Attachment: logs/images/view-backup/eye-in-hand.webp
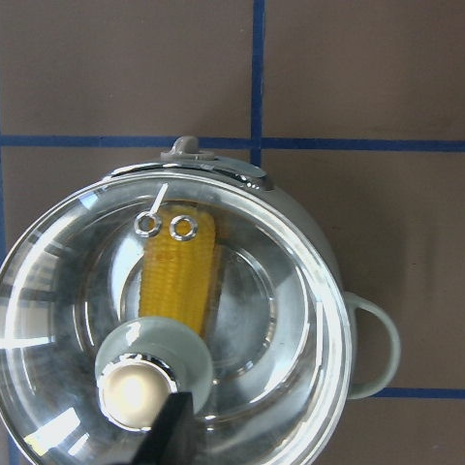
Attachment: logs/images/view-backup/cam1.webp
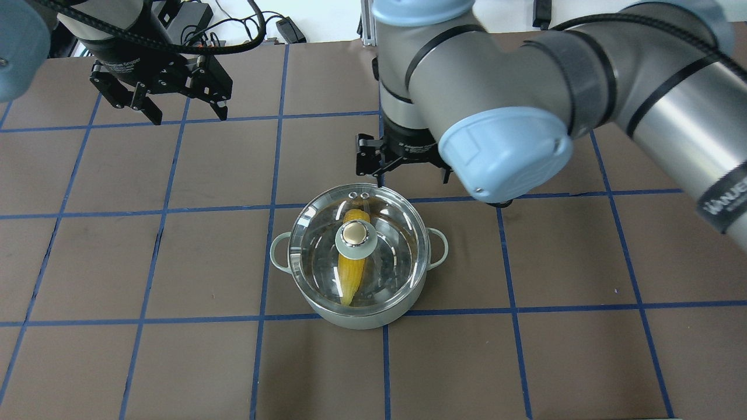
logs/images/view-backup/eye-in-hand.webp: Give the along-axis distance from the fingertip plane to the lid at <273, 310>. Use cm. 22.3
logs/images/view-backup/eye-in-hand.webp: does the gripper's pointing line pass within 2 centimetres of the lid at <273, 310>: no
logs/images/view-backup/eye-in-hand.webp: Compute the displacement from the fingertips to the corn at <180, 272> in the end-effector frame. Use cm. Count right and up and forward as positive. [-9.4, +1.4, +16.7]
